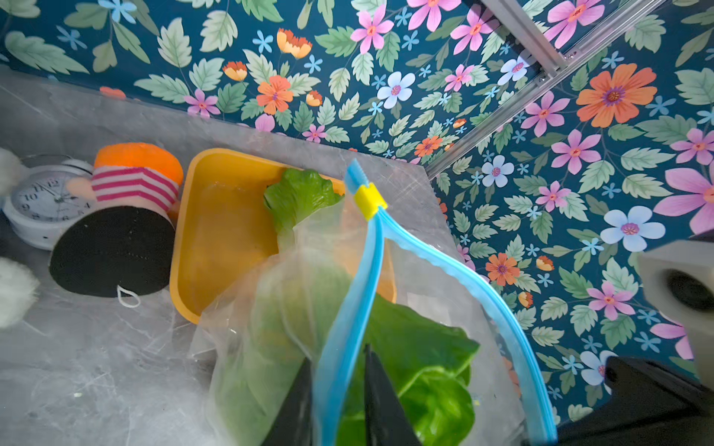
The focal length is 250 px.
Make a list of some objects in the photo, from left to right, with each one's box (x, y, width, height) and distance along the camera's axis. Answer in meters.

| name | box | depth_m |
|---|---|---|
| plush doll | [49, 143, 134, 154] | 0.259 |
| yellow plastic tray | [170, 148, 226, 176] | 0.407 |
| green leafy vegetable | [264, 168, 77, 81] | 0.405 |

